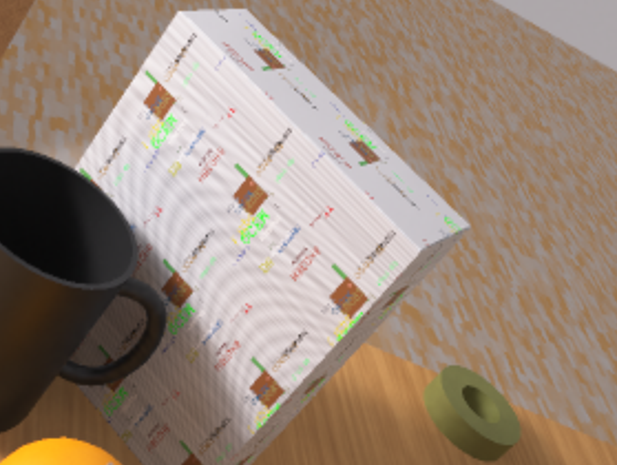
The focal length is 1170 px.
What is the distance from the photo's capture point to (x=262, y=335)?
55.3cm

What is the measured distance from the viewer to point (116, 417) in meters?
0.604

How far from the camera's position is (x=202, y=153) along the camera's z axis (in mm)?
550

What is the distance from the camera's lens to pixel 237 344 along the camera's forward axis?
56.0cm

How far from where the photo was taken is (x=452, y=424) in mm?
800

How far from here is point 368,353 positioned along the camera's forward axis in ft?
2.698

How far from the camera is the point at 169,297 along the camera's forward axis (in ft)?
1.884
